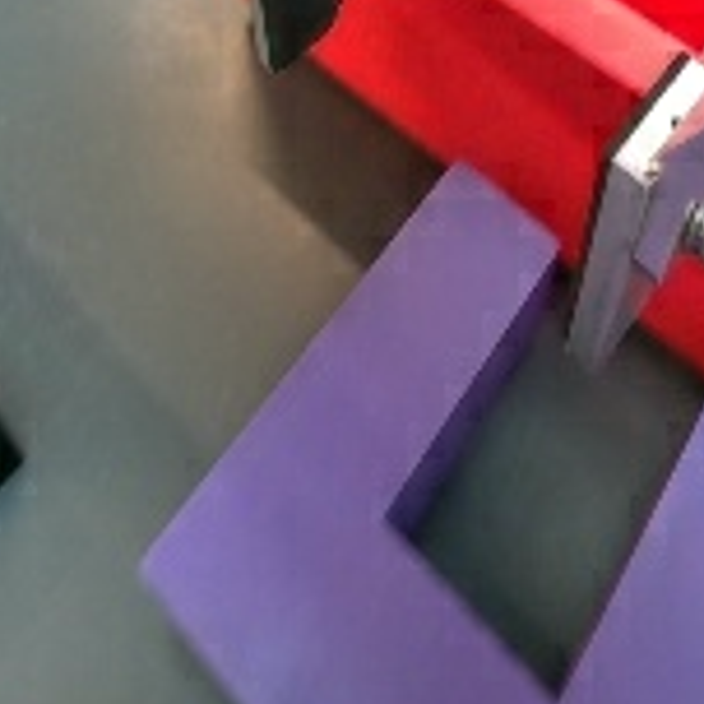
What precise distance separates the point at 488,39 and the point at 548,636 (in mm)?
104

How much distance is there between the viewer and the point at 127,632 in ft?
0.527

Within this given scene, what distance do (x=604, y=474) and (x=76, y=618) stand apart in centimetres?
12.3

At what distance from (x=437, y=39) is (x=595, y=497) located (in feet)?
0.309

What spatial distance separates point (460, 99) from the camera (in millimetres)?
187

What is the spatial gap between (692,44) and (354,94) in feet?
0.335

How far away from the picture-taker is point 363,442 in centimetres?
14.5

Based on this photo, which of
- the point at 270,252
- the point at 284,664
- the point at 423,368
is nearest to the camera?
the point at 284,664

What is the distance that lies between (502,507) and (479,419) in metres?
0.017

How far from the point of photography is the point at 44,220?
20.5 centimetres

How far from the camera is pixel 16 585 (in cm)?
16.5

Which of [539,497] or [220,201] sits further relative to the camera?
[220,201]

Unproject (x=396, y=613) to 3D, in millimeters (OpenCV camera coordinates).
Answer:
(8, 35, 131)

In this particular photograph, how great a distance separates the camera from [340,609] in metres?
0.132

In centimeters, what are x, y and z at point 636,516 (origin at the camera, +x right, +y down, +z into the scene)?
(6.7, 2.9, 16.8)

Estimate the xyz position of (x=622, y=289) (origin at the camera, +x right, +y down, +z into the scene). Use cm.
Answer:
(4.8, -0.8, 12.4)

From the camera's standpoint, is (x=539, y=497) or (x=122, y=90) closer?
(x=539, y=497)

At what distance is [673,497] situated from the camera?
0.455 feet

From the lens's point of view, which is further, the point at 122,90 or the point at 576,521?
the point at 122,90

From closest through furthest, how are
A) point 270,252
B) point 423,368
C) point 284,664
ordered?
point 284,664, point 423,368, point 270,252

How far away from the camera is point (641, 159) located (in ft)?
0.353

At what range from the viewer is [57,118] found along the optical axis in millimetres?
220

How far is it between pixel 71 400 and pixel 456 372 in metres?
0.097
